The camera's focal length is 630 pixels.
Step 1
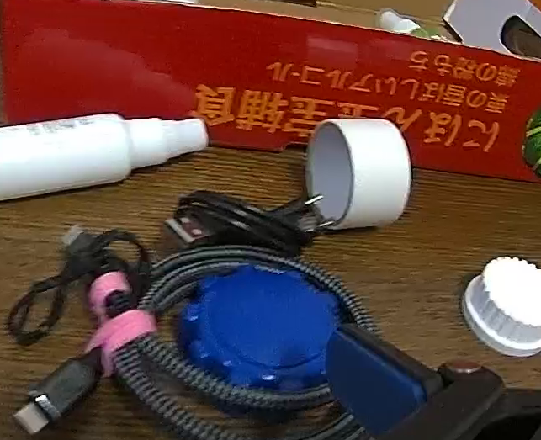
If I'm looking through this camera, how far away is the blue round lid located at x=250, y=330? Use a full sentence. The z-distance from the camera to the blue round lid located at x=250, y=330 is 19.2 centimetres.
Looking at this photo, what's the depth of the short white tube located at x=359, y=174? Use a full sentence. The short white tube located at x=359, y=174 sits 23.7 centimetres from the camera.
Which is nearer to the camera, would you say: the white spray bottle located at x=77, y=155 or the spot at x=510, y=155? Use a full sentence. Of the spot at x=510, y=155 and the white spray bottle located at x=77, y=155, the one nearer the lens is the white spray bottle located at x=77, y=155.
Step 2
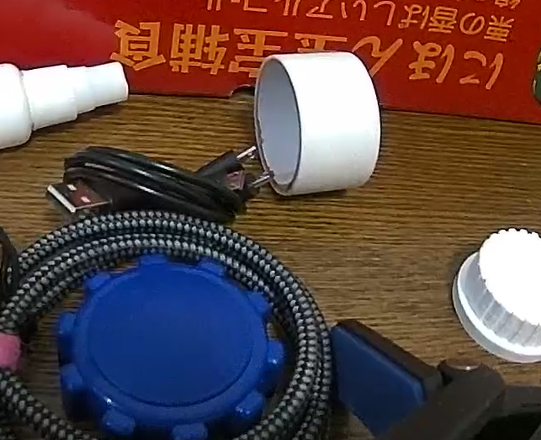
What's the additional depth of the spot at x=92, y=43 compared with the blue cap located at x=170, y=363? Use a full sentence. The spot at x=92, y=43 is farther from the camera than the blue cap located at x=170, y=363 by 7.8 centimetres.
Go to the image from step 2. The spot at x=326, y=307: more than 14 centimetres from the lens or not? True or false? True
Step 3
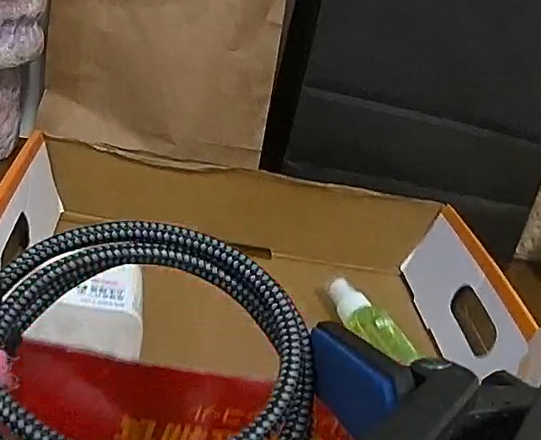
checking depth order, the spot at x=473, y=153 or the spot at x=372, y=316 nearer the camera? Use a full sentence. Comparing the spot at x=473, y=153 and the spot at x=372, y=316, the smaller distance from the camera belongs to the spot at x=372, y=316.
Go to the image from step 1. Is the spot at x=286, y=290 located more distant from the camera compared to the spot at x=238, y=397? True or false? True
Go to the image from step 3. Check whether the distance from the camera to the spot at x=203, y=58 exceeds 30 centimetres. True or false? True
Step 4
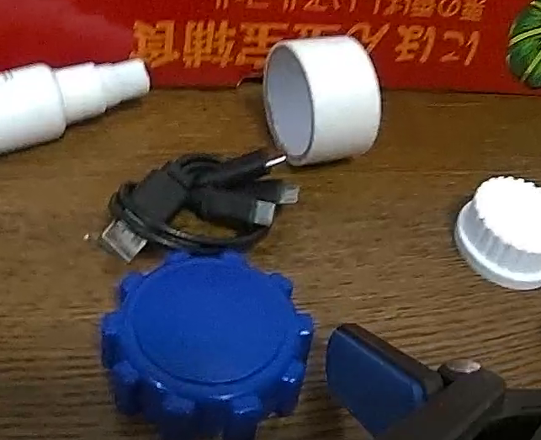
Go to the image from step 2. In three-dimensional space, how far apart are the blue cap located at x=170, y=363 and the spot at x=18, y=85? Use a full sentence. Between the blue cap located at x=170, y=363 and the spot at x=18, y=85, the distance is 11.0 centimetres.
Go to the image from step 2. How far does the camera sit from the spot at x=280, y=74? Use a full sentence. The photo places the spot at x=280, y=74 at a depth of 19.1 centimetres.
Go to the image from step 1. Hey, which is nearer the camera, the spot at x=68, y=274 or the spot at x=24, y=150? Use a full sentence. Weighing the spot at x=68, y=274 against the spot at x=24, y=150 for camera distance, the nearer is the spot at x=68, y=274.
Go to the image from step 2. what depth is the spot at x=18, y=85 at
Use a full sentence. The spot at x=18, y=85 lies at roughly 18.9 centimetres from the camera.
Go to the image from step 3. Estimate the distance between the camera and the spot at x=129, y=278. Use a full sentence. The distance between the lens and the spot at x=129, y=278 is 35.3 centimetres.
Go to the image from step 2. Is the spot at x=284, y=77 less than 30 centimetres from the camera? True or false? True
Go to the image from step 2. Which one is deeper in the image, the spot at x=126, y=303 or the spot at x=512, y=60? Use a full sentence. For the spot at x=512, y=60 versus the spot at x=126, y=303, the deeper object is the spot at x=512, y=60.
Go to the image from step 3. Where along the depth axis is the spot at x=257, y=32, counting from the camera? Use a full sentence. The camera is separated from the spot at x=257, y=32 by 52.6 centimetres.
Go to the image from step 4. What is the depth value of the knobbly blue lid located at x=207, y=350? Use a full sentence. Relative to the camera, the knobbly blue lid located at x=207, y=350 sits at a depth of 14.4 centimetres.
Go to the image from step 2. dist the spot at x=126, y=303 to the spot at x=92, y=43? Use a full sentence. The real-world distance between the spot at x=126, y=303 and the spot at x=92, y=43 is approximately 11.3 centimetres.
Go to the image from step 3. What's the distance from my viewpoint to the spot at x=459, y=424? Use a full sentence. The spot at x=459, y=424 appears at a camera distance of 9.2 centimetres.
